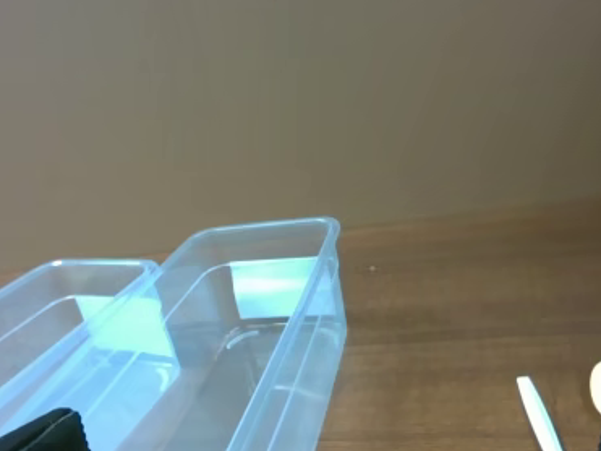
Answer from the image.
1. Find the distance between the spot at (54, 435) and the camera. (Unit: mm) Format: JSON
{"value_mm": 86}
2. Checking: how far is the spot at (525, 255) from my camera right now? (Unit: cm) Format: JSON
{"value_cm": 49.3}
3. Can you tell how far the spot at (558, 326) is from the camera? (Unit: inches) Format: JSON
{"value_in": 15.2}
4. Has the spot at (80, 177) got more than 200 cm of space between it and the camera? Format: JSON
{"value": false}
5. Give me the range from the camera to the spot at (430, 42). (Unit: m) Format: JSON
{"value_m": 0.532}
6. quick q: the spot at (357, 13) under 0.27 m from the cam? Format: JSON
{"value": false}
